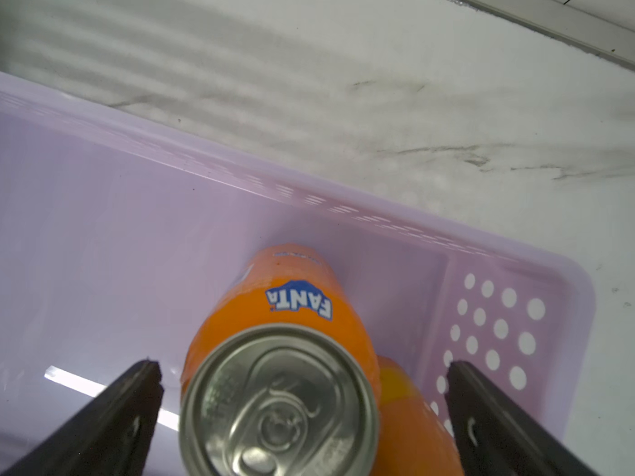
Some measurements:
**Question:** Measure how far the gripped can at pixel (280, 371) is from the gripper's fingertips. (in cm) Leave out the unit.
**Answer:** 1.7

